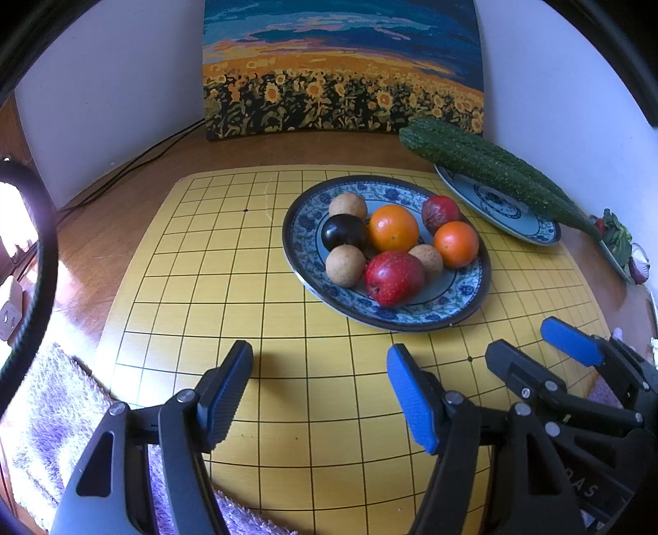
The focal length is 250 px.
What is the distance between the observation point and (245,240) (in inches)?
6.87

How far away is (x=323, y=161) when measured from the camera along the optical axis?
0.862 ft

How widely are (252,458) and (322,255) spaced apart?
0.12m

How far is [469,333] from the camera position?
13.3 cm

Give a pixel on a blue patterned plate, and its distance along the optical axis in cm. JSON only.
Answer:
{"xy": [473, 296], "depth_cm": 13.5}

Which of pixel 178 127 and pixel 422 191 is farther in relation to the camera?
pixel 178 127

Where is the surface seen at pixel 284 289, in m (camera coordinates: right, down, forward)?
(-0.020, 0.005, 0.150)

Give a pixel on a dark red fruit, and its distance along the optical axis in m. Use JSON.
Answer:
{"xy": [440, 209], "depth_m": 0.158}

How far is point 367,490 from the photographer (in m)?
0.08

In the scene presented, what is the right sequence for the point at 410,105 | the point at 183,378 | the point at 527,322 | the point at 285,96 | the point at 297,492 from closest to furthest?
the point at 297,492, the point at 183,378, the point at 527,322, the point at 285,96, the point at 410,105

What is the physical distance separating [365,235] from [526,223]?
0.705 ft

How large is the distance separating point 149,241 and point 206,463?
0.563ft

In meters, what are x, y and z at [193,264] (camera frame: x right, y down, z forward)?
(-0.086, -0.012, 0.160)

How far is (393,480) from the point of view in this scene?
0.280 feet

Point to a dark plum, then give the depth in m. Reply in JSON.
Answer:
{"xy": [344, 233], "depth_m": 0.144}

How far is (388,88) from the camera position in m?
0.30

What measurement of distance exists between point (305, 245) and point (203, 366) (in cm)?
9.6

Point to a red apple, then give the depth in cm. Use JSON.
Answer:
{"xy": [394, 279], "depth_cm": 11.8}

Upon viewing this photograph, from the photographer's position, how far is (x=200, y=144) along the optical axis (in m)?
0.31

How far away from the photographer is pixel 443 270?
15.7 cm

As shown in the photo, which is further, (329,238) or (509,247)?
(509,247)
